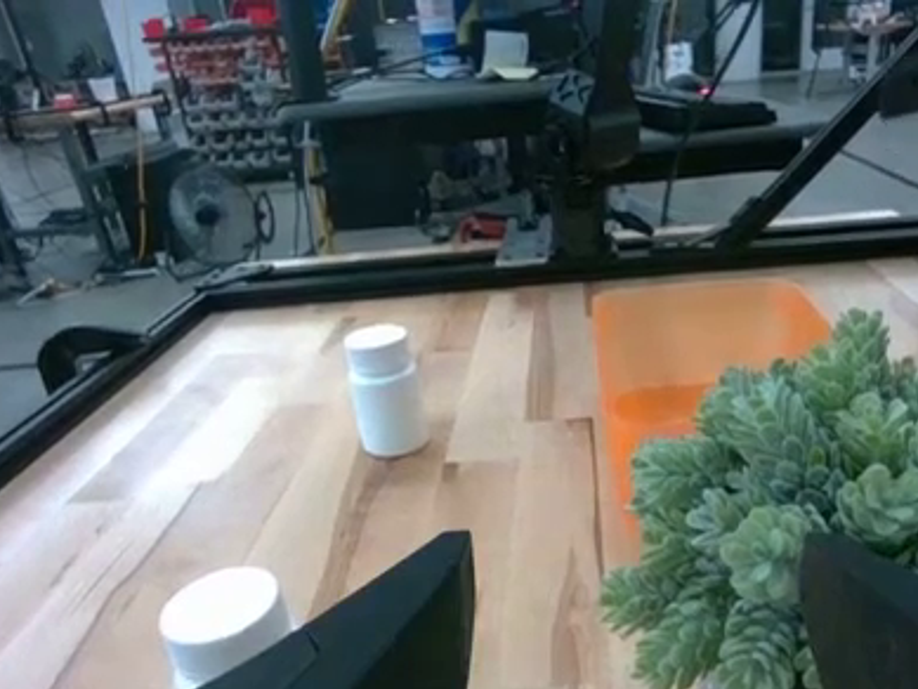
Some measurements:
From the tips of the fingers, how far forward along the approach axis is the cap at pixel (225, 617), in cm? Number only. 10.7
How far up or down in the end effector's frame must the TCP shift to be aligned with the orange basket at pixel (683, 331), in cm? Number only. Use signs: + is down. 5.3
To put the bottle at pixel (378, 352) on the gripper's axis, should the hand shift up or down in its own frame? down
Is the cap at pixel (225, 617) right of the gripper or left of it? left
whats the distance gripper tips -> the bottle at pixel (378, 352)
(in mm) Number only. 355
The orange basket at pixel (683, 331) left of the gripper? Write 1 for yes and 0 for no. 0
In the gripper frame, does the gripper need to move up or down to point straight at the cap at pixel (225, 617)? down
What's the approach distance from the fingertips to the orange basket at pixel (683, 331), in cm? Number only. 39.2
